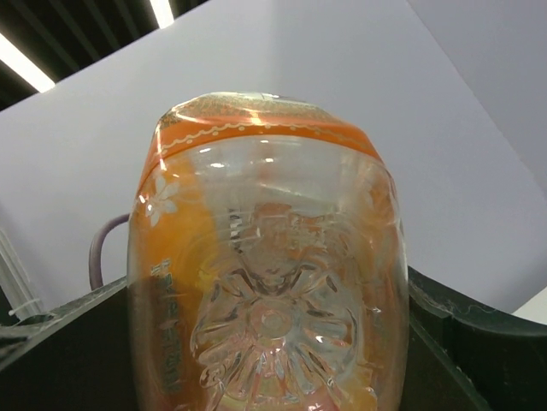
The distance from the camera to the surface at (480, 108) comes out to 832 millimetres.
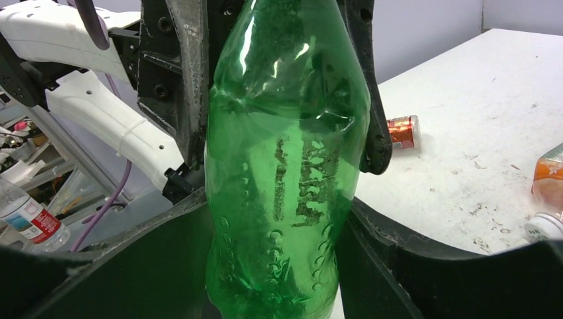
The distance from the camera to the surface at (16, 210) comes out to 599 millimetres.
